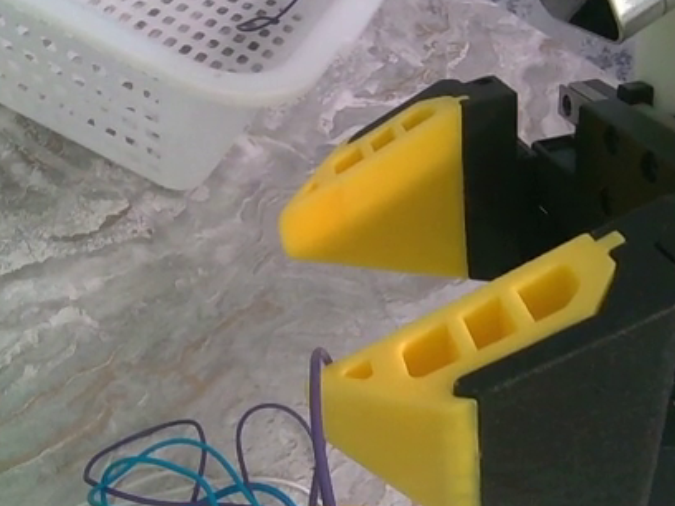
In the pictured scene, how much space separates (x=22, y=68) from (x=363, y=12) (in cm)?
14.0

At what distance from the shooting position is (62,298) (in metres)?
0.268

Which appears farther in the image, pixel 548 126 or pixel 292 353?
pixel 548 126

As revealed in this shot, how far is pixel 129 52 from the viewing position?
213mm

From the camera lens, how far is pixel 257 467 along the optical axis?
25.3 centimetres

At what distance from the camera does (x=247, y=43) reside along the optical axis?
39.3 cm

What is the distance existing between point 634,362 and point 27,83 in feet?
0.868

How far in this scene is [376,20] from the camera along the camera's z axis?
463 mm

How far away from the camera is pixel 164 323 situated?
10.89 inches

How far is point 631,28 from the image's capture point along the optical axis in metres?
0.126

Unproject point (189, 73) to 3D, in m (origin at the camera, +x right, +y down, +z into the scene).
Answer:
(-0.048, -0.058, 0.215)

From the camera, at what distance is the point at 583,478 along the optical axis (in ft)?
0.369

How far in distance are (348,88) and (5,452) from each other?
28.3 cm

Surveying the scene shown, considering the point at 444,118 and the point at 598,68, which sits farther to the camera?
the point at 598,68

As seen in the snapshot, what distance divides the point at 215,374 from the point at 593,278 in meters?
0.193

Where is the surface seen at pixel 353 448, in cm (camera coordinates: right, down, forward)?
(0.3, 3.9, 12.5)

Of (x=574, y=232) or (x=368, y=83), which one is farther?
(x=368, y=83)

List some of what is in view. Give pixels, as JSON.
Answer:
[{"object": "single purple cable", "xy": [320, 402]}]
